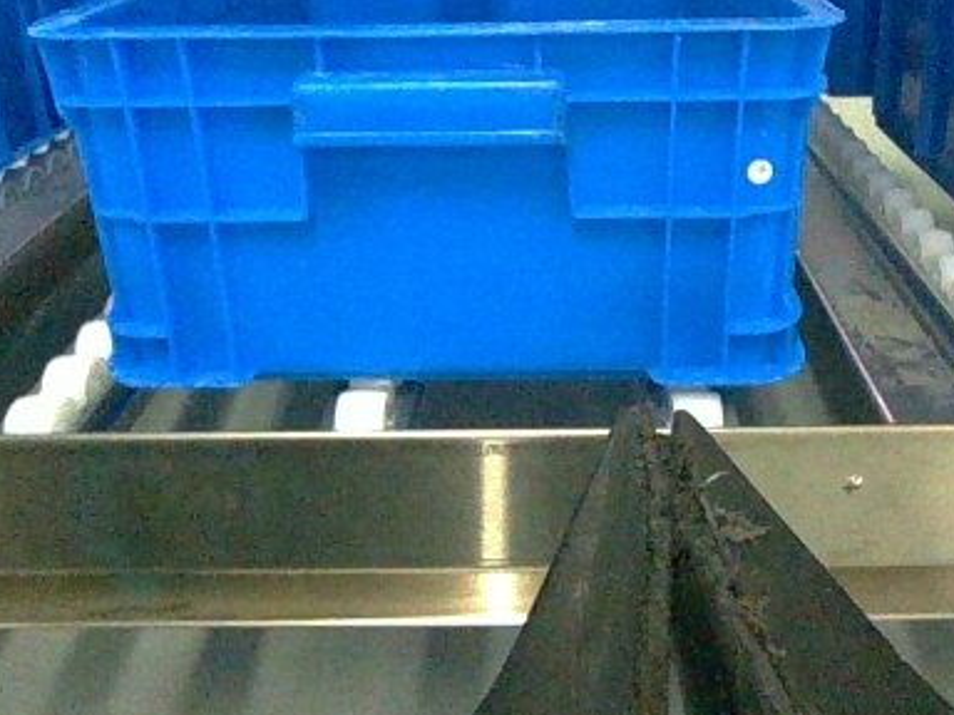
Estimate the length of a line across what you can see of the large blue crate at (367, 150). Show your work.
Actual span ≈ 29.2 cm
Opposite edges: (80, 150), (803, 150)
Span in the image = 803 - 80 = 723 px
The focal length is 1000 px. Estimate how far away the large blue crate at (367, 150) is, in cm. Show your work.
Distance from the camera = focal length * actual span / span in the image = 1000 * 29.2 / 723 = 40.4 cm
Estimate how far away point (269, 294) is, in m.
0.427
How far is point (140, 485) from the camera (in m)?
0.385
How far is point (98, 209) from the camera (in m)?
0.416
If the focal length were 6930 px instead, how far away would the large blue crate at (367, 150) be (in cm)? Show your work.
Distance from the camera = focal length * actual span / span in the image = 6930 * 29.2 / 723 = 279.9 cm
